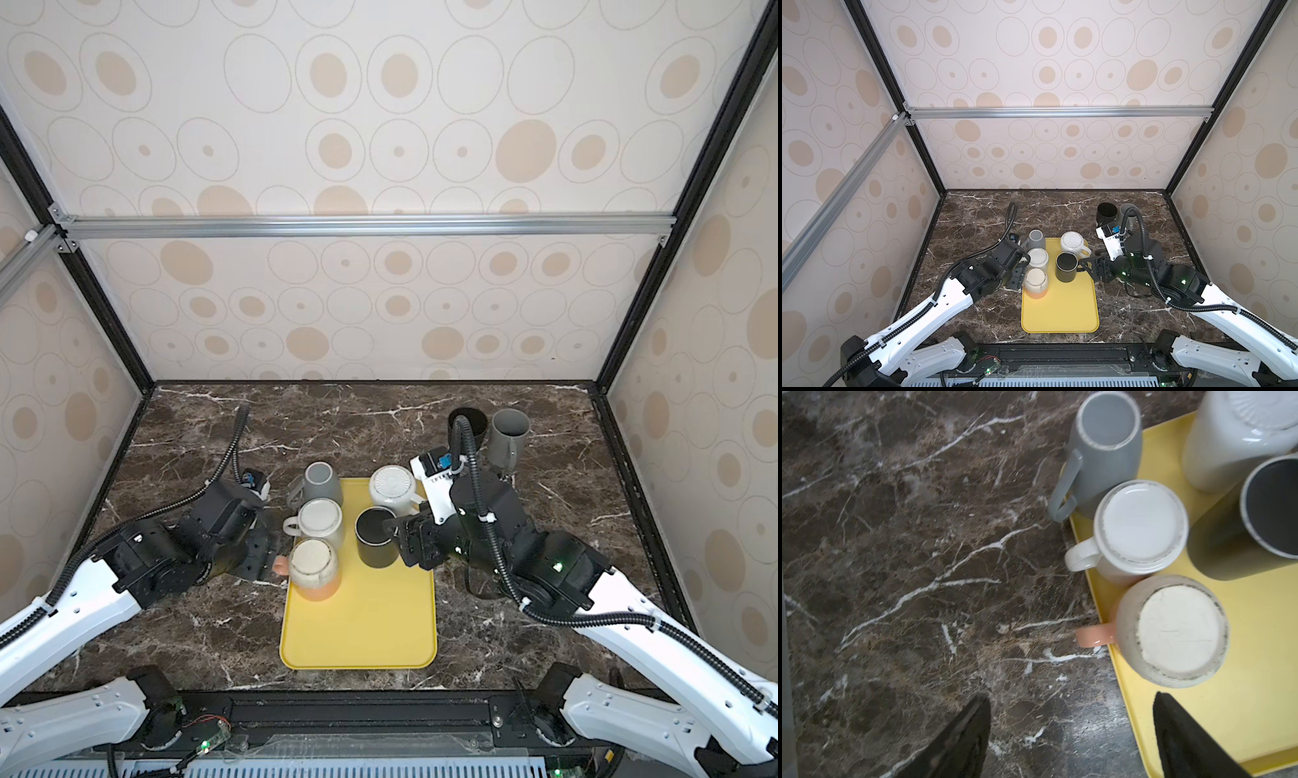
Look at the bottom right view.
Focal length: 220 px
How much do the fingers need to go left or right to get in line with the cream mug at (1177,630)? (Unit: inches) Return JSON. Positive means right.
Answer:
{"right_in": 3.2}
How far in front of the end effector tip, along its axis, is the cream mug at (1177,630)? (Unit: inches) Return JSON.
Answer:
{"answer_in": 2.7}
